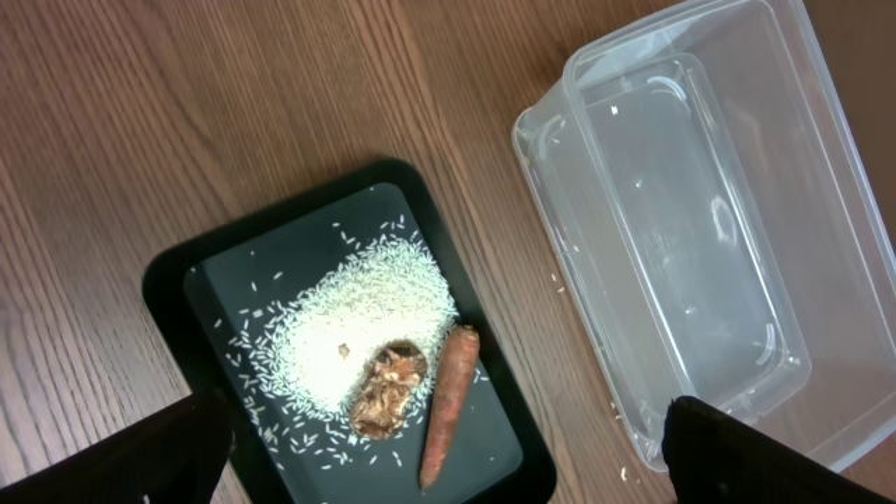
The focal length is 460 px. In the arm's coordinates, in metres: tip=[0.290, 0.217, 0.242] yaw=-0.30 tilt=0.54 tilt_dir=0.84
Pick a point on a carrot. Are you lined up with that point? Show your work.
Carrot: pixel (462, 342)
Going straight down, the gripper lands at: (367, 309)
Gap right in the picture ~ 0.065 m
Gap up in the picture ~ -0.022 m
Picture right, in the arm's axes = (cos(yaw), sin(yaw)) = (cos(-0.30), sin(-0.30)) = (0.955, -0.296)
Picture up, in the arm's axes = (-sin(yaw), cos(yaw)) = (0.296, 0.955)
Move = gap right * picture right + gap up * picture up = 0.065 * (0.955, -0.296) + (-0.022) * (0.296, 0.955) = (0.056, -0.040) m
Goal = tip + move = (0.290, 0.217) + (0.056, -0.040) = (0.346, 0.177) m
Distance to move = sqrt(0.056**2 + (-0.040)**2) = 0.069 m
Lined up (within 0.02 m)? 0.069 >= 0.02, so no
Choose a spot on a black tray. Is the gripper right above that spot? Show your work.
Black tray: pixel (284, 240)
Going straight down, the gripper lands at: (367, 309)
Gap right in the picture ~ -0.058 m
Gap up in the picture ~ 0.050 m
Picture right, in the arm's axes = (cos(yaw), sin(yaw)) = (cos(-0.30), sin(-0.30)) = (0.955, -0.296)
Picture up, in the arm's axes = (-sin(yaw), cos(yaw)) = (0.296, 0.955)
Move = gap right * picture right + gap up * picture up = -0.058 * (0.955, -0.296) + 0.050 * (0.296, 0.955) = (-0.041, 0.065) m
Goal = tip + move = (0.290, 0.217) + (-0.041, 0.065) = (0.249, 0.282) m
Distance to move = sqrt((-0.041)**2 + 0.065**2) = 0.077 m
Lined up (within 0.02 m)? 0.077 >= 0.02, so no
